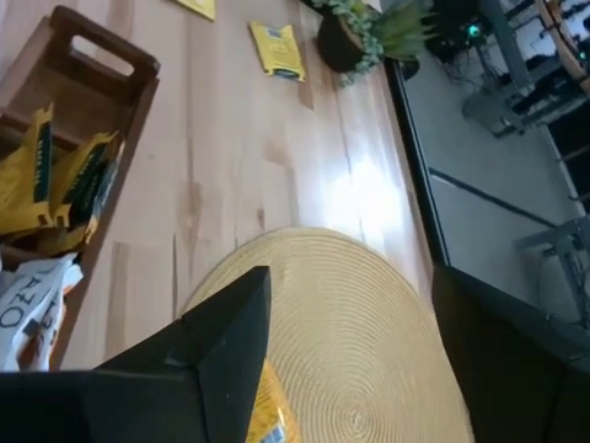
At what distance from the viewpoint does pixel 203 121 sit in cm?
38.8

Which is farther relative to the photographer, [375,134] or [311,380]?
[375,134]

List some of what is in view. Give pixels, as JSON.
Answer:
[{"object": "yellow sachet", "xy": [262, 406]}]

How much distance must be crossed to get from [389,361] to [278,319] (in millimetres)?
143

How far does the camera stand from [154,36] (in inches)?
15.30

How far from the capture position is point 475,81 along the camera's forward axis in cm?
363.2

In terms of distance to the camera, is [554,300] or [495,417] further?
[554,300]

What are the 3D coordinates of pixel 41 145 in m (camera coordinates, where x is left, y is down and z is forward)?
(0.132, -0.040, 0.217)

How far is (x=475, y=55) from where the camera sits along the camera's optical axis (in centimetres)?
351.9

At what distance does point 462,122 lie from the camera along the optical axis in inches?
123.56

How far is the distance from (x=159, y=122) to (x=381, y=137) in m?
0.334

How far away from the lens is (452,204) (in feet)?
8.358

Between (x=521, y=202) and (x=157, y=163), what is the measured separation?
11.837ft

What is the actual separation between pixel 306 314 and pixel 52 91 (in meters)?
0.271

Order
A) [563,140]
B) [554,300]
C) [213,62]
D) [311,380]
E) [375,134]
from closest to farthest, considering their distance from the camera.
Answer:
[311,380], [213,62], [375,134], [554,300], [563,140]

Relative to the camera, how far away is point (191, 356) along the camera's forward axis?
0.203 feet

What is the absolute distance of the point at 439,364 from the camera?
0.465 m

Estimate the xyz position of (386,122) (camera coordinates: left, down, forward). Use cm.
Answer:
(-14.1, -15.2, 60.6)
